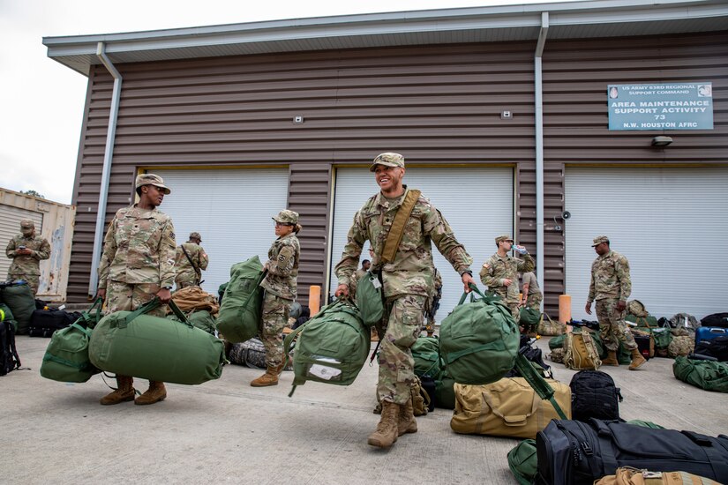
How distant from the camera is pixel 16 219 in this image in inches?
396

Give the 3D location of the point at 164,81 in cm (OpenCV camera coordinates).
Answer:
(-490, -396, 1099)

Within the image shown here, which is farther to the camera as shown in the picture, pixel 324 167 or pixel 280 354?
pixel 324 167

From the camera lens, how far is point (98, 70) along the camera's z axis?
11492mm

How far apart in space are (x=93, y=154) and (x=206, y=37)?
415cm

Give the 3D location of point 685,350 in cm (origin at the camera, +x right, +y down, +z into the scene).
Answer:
(502, 169, 700)

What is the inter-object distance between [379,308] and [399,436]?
90 cm

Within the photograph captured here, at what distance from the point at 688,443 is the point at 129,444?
2.91 meters

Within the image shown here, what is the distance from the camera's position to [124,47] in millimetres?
10672

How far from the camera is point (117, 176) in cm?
1103

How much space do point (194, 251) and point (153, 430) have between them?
5382mm

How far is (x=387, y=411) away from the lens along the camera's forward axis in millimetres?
2900

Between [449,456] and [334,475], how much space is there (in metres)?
0.76

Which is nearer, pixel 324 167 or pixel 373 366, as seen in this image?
pixel 373 366

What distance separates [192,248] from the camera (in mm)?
7957

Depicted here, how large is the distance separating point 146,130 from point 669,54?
38.2 ft

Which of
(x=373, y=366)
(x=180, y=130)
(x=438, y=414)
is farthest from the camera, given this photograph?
(x=180, y=130)

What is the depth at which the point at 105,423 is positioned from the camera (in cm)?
304

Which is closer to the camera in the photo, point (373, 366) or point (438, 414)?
point (438, 414)

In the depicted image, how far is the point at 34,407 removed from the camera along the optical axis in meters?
3.29

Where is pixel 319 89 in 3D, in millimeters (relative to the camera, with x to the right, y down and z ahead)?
(-1002, -3477, 10164)

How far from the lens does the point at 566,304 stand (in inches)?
337

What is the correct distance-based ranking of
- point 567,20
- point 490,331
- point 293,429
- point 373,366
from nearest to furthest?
point 490,331, point 293,429, point 373,366, point 567,20
